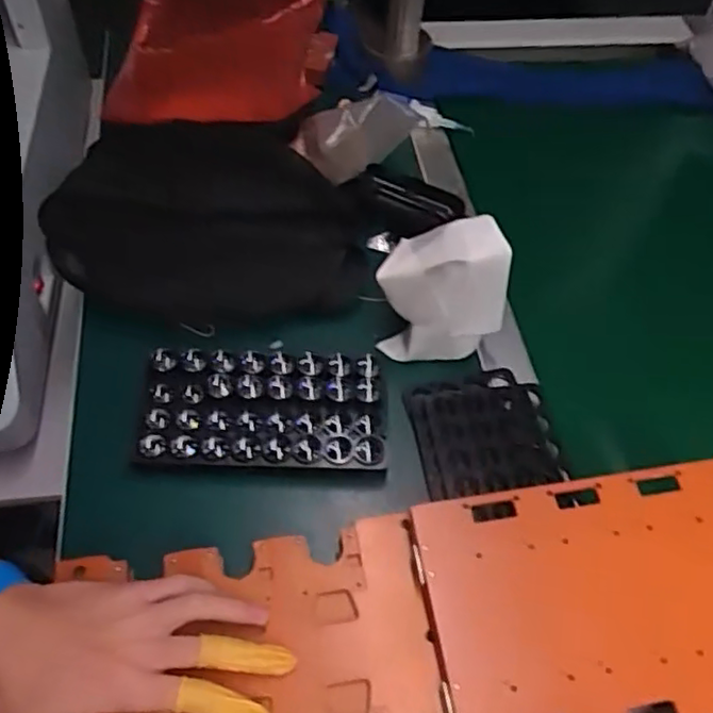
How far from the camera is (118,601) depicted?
42.0cm

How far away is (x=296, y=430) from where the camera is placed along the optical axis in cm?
54.3

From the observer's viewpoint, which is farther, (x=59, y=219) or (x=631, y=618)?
(x=59, y=219)

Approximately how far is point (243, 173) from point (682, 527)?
0.495 metres

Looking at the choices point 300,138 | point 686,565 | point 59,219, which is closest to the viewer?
point 686,565

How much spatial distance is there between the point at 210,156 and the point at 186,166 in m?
0.025

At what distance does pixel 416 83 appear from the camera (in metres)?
0.819

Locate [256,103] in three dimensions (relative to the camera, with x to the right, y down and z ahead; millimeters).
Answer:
(-113, -287, 788)

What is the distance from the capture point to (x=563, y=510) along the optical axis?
471 millimetres

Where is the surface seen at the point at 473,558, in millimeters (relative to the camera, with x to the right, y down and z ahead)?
(76, 132, 455)

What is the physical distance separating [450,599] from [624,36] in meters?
0.833

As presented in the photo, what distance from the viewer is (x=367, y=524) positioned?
485 millimetres

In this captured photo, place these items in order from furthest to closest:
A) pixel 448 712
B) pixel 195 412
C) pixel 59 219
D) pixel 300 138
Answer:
pixel 300 138
pixel 59 219
pixel 195 412
pixel 448 712

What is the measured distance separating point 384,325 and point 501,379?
4.51 inches

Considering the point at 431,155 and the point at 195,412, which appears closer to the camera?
the point at 195,412

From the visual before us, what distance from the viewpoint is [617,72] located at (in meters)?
0.896

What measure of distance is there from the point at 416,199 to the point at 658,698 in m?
0.474

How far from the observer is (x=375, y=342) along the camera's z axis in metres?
0.616

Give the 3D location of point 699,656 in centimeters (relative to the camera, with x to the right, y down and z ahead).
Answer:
(21.1, 18.5, 42.7)

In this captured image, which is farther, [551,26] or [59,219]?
[551,26]

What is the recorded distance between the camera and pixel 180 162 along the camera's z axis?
27.33 inches

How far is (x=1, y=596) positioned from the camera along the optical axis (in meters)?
0.411

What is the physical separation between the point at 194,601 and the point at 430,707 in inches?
6.20
